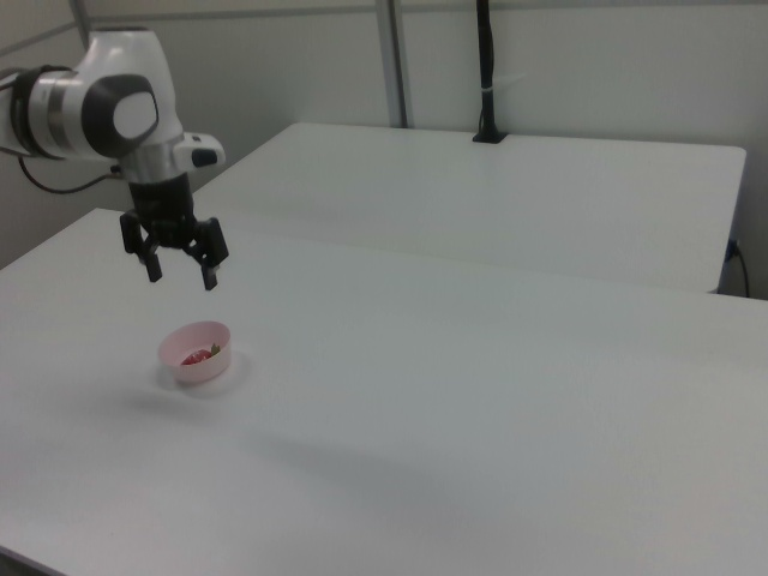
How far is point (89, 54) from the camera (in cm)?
81.9
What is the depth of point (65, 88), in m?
0.784
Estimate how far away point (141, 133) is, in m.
0.827
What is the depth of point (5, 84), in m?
0.806
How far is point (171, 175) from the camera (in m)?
0.917
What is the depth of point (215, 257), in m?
0.972
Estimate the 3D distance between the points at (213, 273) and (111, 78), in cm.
29.7
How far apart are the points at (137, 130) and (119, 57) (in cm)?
8.5
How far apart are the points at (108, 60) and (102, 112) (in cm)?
7.2
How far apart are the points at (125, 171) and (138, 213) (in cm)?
6.3
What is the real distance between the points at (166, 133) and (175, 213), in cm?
10.5
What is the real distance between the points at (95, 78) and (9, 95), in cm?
10.2
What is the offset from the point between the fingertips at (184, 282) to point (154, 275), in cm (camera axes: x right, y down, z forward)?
-4.4, -1.0, 0.5
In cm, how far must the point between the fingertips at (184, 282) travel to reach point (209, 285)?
5.0
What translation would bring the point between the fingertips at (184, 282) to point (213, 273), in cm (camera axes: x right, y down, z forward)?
4.9, -1.3, -3.5
